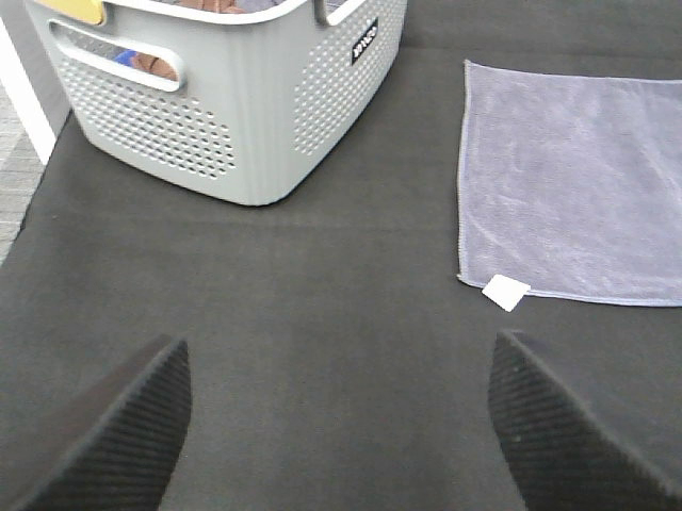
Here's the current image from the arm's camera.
Can you work out the 3D position of the small white tag relative to the camera? Please use x right, y down, z forward and give the numbers in centimetres.
(13.7, 4.8, 43.9)
